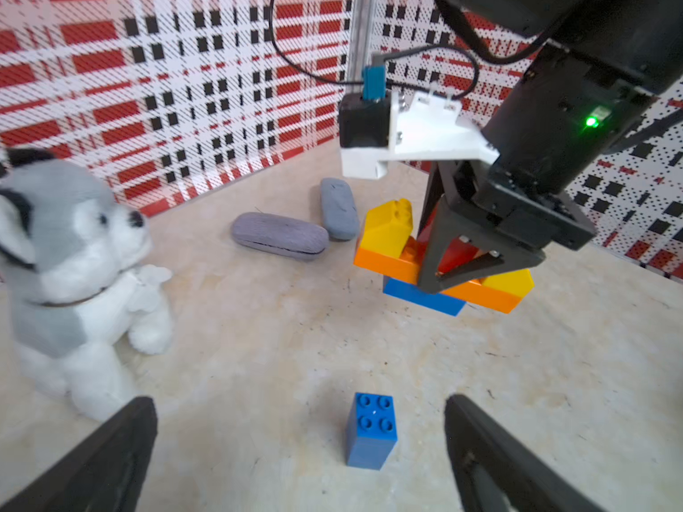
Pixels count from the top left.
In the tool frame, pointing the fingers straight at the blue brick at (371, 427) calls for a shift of 2.3 inches right and 5.5 inches down.
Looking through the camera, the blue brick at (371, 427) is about 9.2 inches away.
